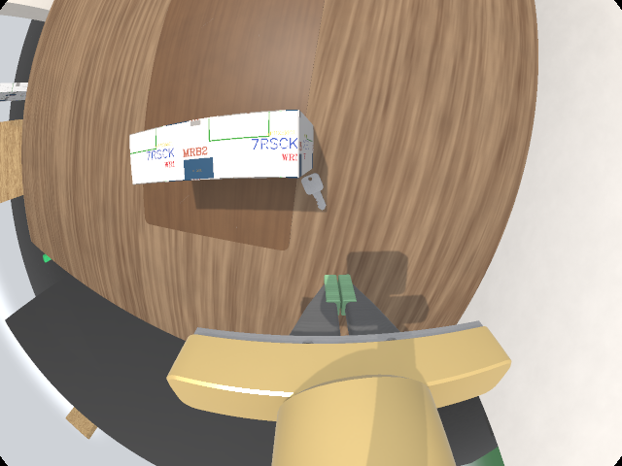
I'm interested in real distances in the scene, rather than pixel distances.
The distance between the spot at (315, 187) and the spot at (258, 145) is 0.102 m.
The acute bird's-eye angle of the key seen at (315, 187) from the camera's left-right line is 67°.
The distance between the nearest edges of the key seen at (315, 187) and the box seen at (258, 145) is 0.005 m.
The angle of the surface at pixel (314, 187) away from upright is 89°.
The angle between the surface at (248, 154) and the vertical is 90°.
